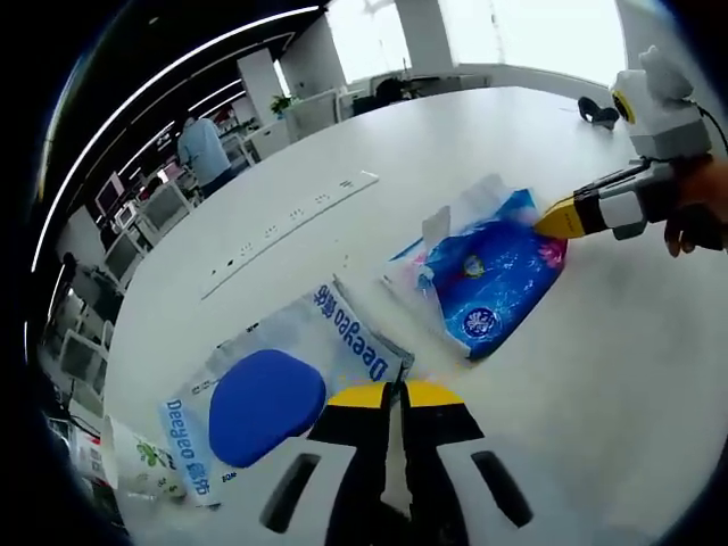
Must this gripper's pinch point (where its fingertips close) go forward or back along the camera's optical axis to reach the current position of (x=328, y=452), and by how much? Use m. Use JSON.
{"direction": "back", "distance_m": 0.068}

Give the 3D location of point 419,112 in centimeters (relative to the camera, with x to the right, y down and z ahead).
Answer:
(9.7, -51.2, 59.9)

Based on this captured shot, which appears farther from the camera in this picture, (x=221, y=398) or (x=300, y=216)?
(x=300, y=216)

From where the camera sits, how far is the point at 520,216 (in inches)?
6.74

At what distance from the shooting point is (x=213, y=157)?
5.091ft

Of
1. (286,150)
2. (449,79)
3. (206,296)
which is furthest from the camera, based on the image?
(449,79)

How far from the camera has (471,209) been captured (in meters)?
0.166

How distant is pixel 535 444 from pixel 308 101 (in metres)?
1.758

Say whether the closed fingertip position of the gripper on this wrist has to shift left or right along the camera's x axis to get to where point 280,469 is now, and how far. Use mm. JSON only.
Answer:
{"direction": "left", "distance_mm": 26}

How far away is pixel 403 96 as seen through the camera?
1.865m

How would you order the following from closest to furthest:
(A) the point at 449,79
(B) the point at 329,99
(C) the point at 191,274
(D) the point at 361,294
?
(D) the point at 361,294
(C) the point at 191,274
(B) the point at 329,99
(A) the point at 449,79

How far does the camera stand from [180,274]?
315 millimetres

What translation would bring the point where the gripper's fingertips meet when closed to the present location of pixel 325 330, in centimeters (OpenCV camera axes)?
(-4.1, -1.5, 3.9)

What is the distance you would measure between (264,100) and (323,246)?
18.056 feet

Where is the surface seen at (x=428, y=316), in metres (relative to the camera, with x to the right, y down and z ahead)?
(0.028, 0.025, 0.163)

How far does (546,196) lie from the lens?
222 millimetres

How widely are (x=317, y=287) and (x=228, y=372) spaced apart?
0.104 meters

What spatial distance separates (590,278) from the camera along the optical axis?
0.145 metres

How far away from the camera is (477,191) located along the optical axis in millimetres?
172

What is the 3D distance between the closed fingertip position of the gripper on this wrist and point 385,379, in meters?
0.008

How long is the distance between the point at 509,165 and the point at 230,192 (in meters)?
0.660

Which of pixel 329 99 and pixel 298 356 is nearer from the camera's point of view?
pixel 298 356

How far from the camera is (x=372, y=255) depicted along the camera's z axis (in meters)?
0.217

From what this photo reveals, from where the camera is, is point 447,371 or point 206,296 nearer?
point 447,371

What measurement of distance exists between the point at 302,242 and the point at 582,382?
28.8cm

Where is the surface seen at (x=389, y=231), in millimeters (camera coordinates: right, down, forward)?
(2, -48, 234)

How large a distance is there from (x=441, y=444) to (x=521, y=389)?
0.275 ft
